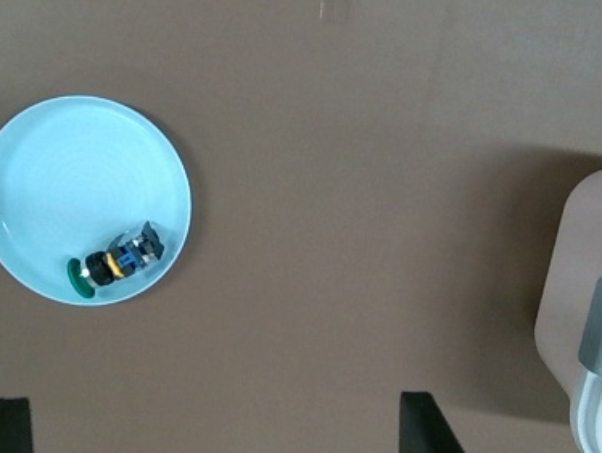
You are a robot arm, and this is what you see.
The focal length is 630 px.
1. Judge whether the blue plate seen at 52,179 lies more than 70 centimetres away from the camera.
Nope.
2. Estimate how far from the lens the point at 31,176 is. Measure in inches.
21.0 inches or so.
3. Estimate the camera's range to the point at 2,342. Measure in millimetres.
Roughly 577 millimetres from the viewpoint.
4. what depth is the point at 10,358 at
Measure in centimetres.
I'd say 58.2 centimetres.
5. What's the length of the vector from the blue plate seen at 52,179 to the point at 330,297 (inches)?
Just about 10.7 inches.
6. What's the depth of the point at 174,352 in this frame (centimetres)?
58.9 centimetres.
